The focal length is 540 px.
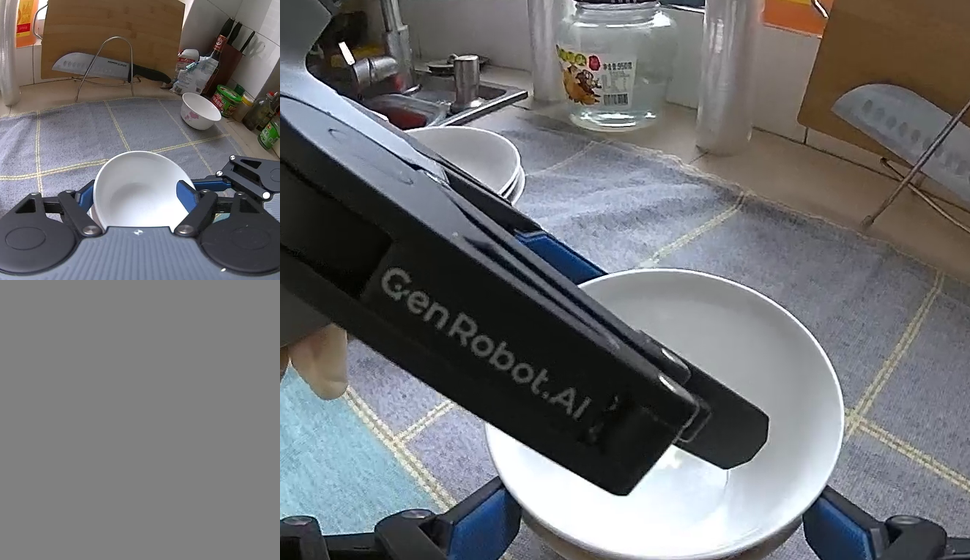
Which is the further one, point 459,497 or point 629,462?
point 459,497

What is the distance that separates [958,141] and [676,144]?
0.25m

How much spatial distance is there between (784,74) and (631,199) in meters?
0.21

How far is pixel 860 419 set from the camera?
24.1 cm

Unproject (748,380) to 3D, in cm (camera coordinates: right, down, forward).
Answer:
(4.0, 3.2, 17.2)

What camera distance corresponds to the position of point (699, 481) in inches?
6.29

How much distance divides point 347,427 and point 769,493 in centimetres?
20.7

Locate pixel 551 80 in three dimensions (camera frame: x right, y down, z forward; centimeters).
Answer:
(-8.2, -21.8, 56.3)

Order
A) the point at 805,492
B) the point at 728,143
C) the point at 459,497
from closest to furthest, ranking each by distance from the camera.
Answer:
the point at 805,492, the point at 459,497, the point at 728,143

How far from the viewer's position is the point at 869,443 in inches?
9.05

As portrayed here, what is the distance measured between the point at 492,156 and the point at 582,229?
0.09 metres

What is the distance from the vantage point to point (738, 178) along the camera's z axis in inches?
16.91

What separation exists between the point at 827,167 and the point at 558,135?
243 mm

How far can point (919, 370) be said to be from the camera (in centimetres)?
26.5

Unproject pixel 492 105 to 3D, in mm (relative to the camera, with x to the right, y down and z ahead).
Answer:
(-144, -191, 560)

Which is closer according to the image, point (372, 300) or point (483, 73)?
point (372, 300)

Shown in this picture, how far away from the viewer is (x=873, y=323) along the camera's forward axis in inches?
11.55

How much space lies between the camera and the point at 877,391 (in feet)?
0.83

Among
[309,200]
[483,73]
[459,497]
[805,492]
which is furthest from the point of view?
[483,73]

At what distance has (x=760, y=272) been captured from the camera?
33.0 centimetres

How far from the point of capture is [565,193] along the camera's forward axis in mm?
405

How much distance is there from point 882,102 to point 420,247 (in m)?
0.36

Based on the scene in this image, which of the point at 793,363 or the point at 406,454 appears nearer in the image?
the point at 793,363
